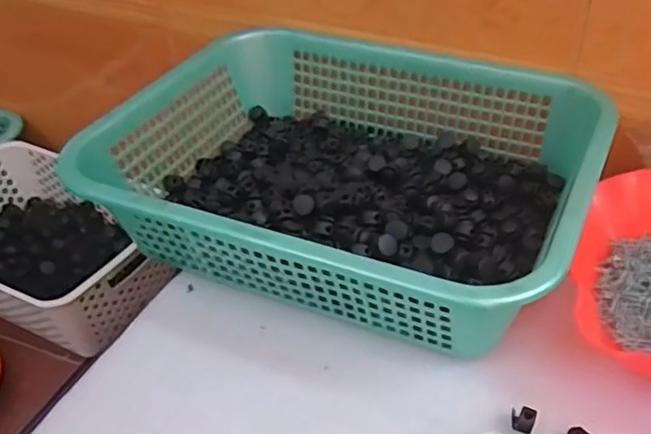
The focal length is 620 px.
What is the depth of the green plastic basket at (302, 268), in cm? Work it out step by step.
Edges: (89, 124), (565, 276)
True size: about 42.0 cm
Size in pixels = sqrt((565 - 89)^2 + (276 - 124)^2) = 500 px
Depth = focal length * true size / size in pixels = 620 * 42.0 / 500 = 52.1 cm
